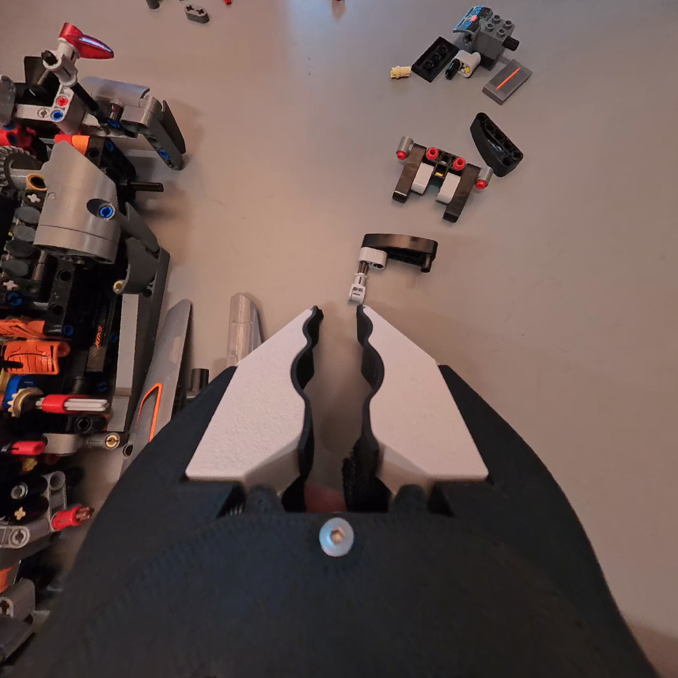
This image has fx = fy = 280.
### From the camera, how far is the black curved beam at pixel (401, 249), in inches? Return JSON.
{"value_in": 6.0}

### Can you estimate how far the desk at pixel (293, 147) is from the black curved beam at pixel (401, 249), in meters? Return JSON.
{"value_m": 0.096}

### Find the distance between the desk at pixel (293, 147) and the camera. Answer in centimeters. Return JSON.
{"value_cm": 17.5}

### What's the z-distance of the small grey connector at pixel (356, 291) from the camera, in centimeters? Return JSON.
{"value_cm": 15.1}

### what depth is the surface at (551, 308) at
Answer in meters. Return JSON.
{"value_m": 0.160}

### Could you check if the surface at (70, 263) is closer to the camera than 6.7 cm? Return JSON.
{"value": false}

